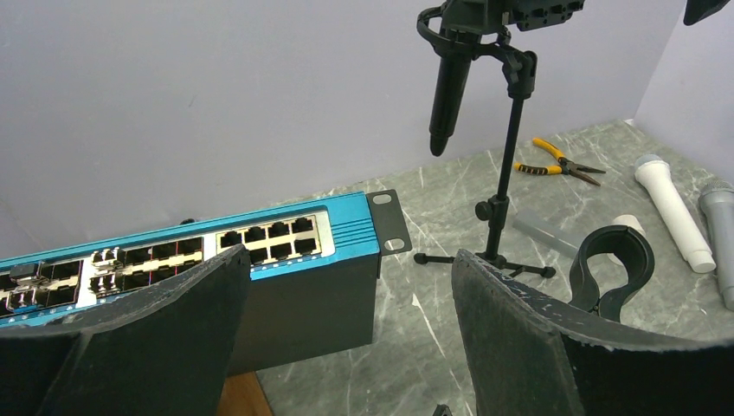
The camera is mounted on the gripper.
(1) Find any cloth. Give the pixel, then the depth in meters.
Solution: cloth not visible
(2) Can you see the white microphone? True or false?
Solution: true
